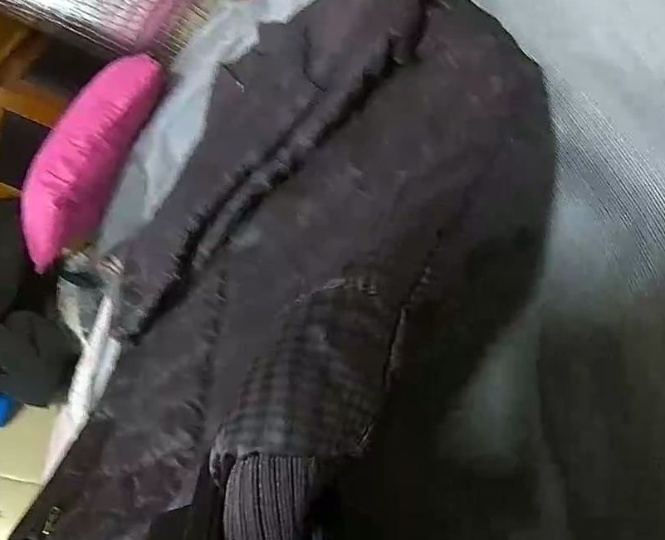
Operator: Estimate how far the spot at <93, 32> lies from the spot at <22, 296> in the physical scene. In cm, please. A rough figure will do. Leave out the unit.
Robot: 67
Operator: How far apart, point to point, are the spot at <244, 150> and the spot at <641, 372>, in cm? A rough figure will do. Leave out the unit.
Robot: 33
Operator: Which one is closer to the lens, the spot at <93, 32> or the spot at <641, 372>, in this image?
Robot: spot at <641, 372>
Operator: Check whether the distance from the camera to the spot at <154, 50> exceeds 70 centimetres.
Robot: Yes
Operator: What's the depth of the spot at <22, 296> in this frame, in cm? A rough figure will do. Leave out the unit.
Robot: 83
